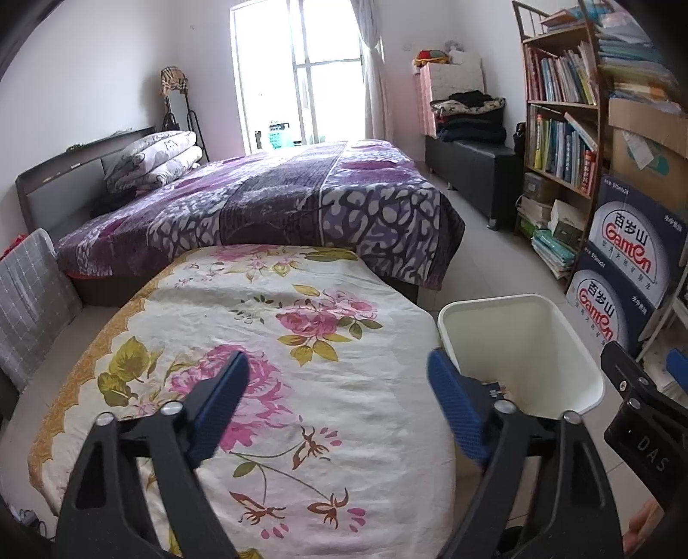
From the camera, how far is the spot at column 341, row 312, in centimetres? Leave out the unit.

37.8

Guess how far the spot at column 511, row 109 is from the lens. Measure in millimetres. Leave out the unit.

1153

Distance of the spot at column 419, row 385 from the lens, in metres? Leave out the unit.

0.269

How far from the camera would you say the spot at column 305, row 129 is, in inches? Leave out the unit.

90.9

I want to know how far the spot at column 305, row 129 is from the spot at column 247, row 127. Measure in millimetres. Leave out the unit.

638

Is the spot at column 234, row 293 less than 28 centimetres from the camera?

no

